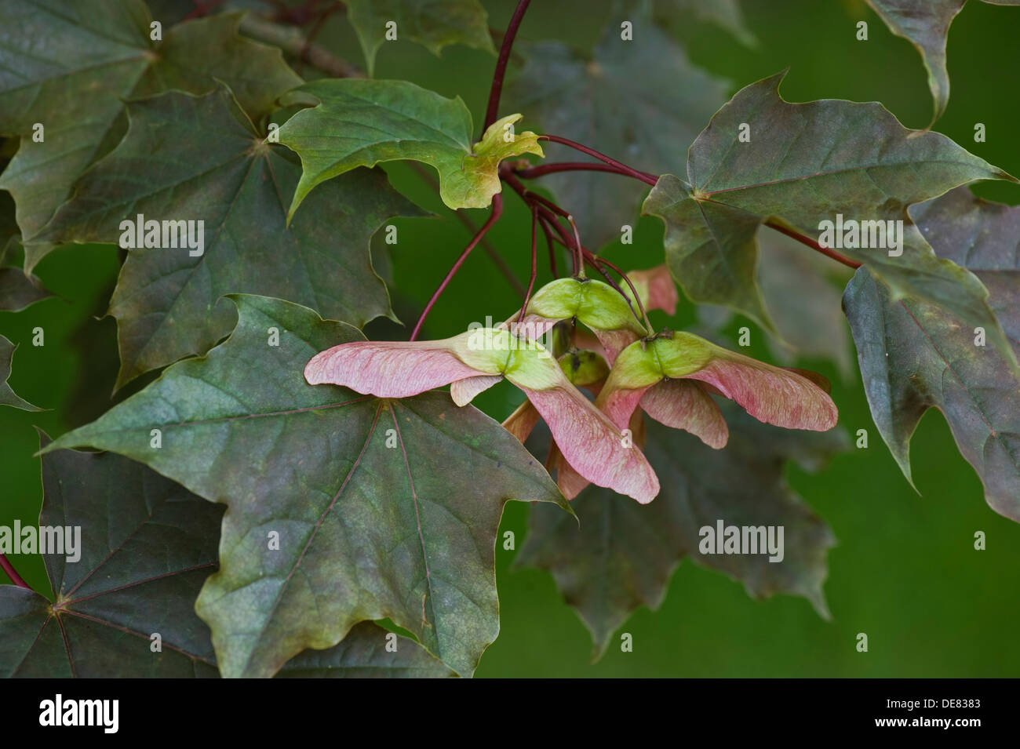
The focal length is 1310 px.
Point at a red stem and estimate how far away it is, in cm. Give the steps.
Pixel: (460, 261)
Endpoints: (408, 339), (502, 197)
Size in pixels = sqrt((502 - 408)^2 + (339 - 197)^2) = 170 px
Actual size ≈ 4.2 cm
Distance from the camera = focal length * actual size / size in pixels = 1310 * 4.2 / 170 = 32.4 cm
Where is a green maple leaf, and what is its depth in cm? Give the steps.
Pixel: (327, 496)
Endpoints: (143, 389), (495, 593)
Size in pixels = sqrt((495 - 143)^2 + (593 - 389)^2) = 407 px
Actual size ≈ 8.5 cm
Distance from the camera = focal length * actual size / size in pixels = 1310 * 8.5 / 407 = 27.4 cm
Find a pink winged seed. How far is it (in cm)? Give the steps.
Pixel: (387, 367)
Endpoints: (305, 367), (476, 371)
Size in pixels = sqrt((476 - 305)^2 + (371 - 367)^2) = 171 px
Actual size ≈ 3.6 cm
Distance from the camera = focal length * actual size / size in pixels = 1310 * 3.6 / 171 = 27.6 cm
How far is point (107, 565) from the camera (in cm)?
29.8
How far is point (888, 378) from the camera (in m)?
0.290
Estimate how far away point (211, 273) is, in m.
0.306
